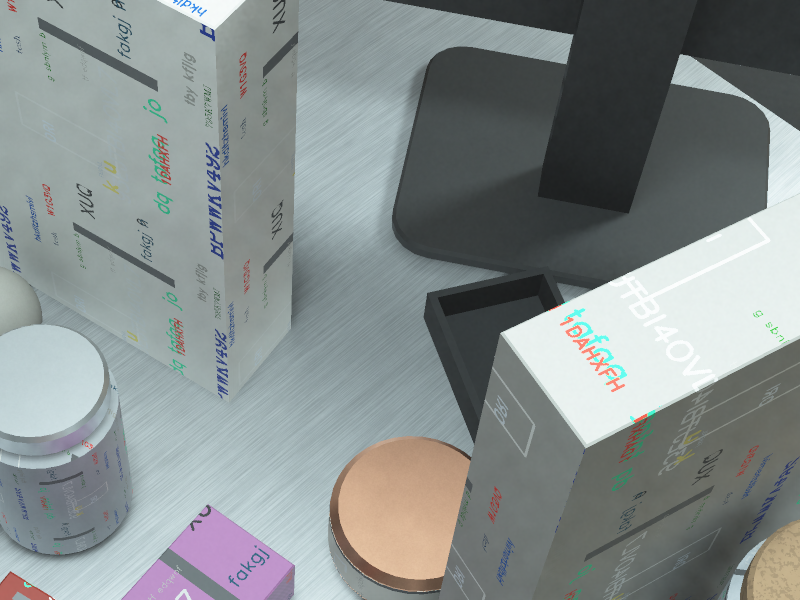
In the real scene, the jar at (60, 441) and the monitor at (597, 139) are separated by 35.2cm, point to point.
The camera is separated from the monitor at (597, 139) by 82.8cm.
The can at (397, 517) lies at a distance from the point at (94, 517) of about 14.6cm.
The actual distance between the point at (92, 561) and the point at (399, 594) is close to 15.5cm.
